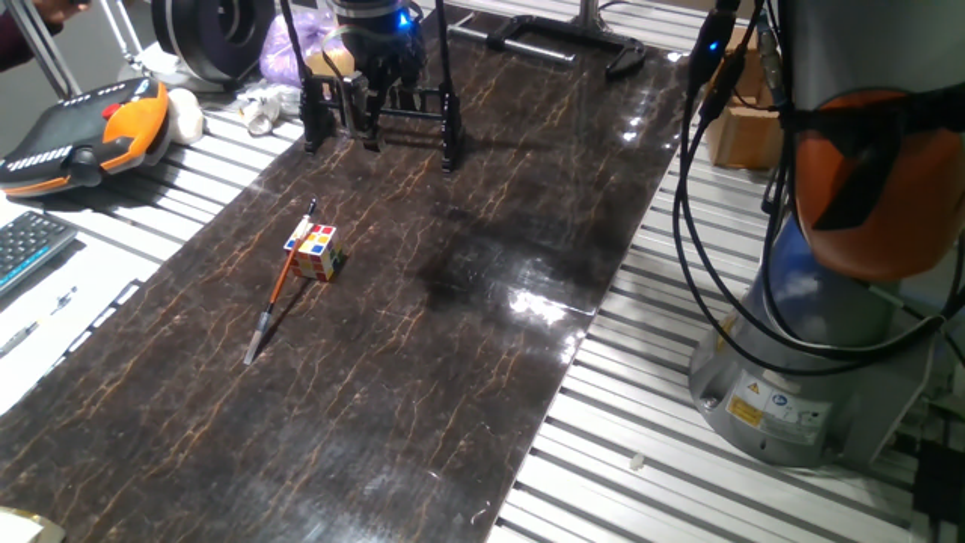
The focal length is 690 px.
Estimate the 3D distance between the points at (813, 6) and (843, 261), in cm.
17.8
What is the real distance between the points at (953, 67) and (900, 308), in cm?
17.2
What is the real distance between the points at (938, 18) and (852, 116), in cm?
7.2
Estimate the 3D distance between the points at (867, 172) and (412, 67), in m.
0.503
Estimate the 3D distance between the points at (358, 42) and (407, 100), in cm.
14.4
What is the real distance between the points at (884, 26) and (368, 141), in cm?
51.7
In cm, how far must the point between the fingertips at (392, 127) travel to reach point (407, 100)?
4.4
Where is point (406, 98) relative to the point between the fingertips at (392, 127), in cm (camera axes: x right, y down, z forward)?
1.4, -3.9, 1.7
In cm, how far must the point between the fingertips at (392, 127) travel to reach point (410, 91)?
5.0
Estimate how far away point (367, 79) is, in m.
0.738
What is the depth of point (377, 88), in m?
0.754
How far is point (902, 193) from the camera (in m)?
0.459
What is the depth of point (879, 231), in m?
0.474
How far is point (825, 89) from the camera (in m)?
0.470
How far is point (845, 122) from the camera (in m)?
0.466
